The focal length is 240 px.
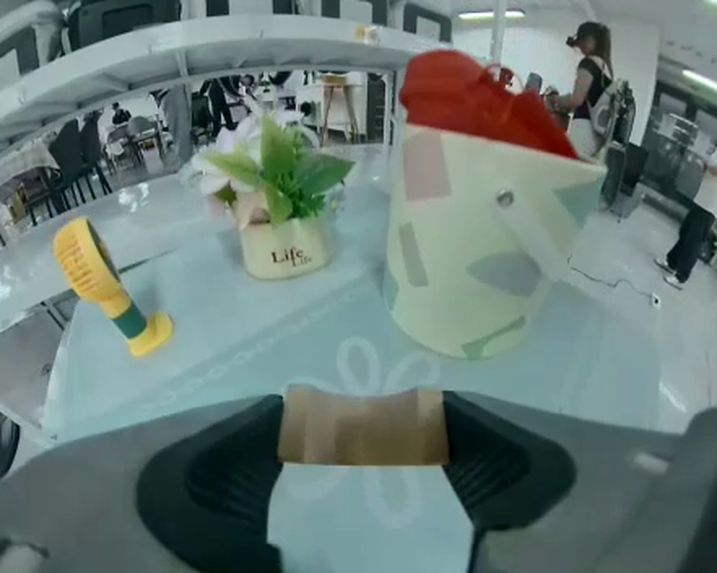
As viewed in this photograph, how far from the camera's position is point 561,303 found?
0.274m

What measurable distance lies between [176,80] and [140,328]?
98.5 cm

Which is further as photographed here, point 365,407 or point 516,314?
point 516,314

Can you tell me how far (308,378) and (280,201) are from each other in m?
0.175

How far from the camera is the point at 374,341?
0.804 feet

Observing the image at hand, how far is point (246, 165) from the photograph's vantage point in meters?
0.193

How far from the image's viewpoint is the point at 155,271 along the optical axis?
1.079ft

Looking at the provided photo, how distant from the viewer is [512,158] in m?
0.113

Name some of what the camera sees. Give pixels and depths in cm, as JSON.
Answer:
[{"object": "tan block", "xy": [365, 427], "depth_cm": 8.9}, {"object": "flower pot", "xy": [285, 246], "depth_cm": 28.7}, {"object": "container", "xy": [475, 258], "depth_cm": 16.0}]

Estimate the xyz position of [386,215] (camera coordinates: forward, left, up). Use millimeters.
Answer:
(457, -53, 136)

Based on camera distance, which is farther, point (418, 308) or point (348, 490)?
point (418, 308)

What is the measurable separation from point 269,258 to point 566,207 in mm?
296

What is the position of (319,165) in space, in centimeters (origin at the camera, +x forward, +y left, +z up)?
(24.4, 4.2, 13.0)

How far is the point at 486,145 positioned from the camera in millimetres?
115

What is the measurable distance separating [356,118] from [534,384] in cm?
355.8

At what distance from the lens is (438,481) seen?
14.8 cm

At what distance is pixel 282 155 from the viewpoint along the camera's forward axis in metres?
0.219

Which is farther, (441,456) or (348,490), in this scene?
(348,490)
